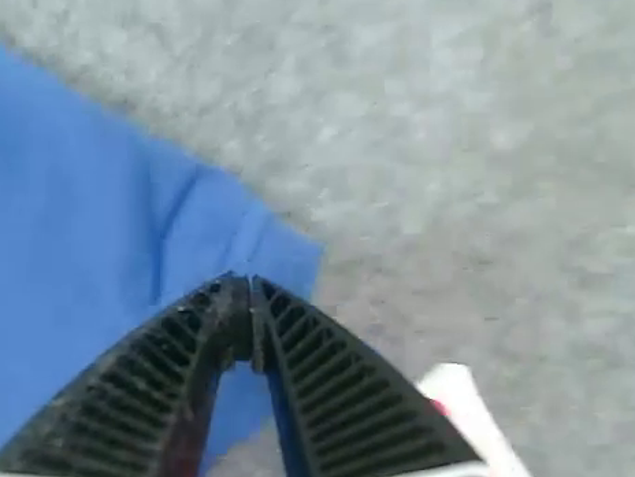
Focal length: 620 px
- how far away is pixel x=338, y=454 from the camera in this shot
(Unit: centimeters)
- ~8.7cm
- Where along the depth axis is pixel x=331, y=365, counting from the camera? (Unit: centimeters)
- ~10.5cm
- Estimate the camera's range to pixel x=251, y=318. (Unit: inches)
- ~5.0in
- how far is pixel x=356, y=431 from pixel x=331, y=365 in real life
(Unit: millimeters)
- ~16mm
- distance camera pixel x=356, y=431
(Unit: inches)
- ~3.6in
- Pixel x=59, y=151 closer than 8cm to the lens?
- no
